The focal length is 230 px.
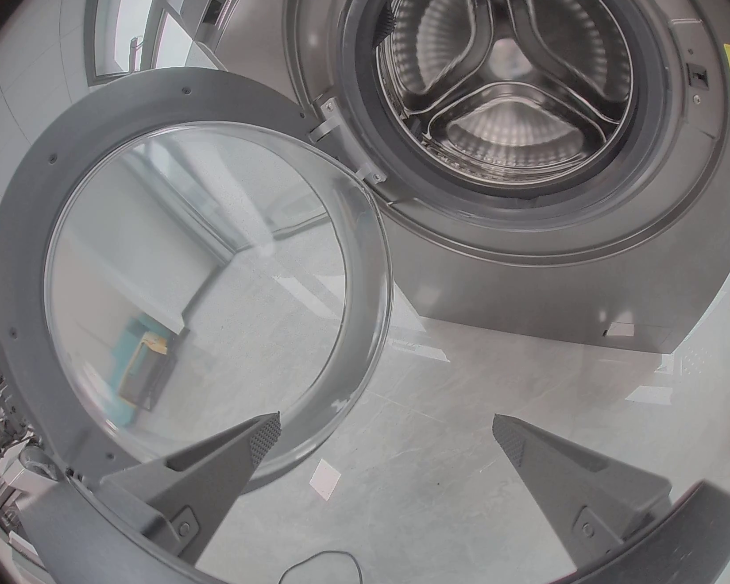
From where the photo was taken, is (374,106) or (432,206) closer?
(374,106)

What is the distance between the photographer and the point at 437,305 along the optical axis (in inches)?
20.24

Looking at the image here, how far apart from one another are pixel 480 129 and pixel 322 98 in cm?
34.8

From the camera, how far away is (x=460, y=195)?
0.282 m

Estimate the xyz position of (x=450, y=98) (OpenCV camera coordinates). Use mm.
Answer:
(173, -412, 381)

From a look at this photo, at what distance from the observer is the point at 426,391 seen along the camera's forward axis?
0.488 metres

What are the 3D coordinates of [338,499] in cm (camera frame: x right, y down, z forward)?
(-7.0, 48.4, 42.0)

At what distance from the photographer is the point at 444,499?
1.040ft

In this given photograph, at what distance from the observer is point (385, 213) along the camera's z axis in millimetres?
356

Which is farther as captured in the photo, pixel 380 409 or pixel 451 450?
pixel 380 409

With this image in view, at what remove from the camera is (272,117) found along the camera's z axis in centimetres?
22.3

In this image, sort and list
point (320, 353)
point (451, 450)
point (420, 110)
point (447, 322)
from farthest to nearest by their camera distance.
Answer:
point (320, 353)
point (447, 322)
point (420, 110)
point (451, 450)

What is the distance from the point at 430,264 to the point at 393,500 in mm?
481

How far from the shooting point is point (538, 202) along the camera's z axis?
0.220 metres

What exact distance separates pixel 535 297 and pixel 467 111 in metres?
0.405

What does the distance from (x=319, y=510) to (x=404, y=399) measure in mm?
359

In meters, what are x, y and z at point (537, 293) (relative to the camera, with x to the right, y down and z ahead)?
(0.272, 0.000, 0.308)

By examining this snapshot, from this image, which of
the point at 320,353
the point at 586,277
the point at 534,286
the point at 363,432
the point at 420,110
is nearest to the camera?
the point at 586,277

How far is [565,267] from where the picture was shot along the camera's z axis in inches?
9.51

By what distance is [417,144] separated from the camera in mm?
301

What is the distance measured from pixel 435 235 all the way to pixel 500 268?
0.367ft

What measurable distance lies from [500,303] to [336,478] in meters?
0.547

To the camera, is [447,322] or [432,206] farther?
[447,322]
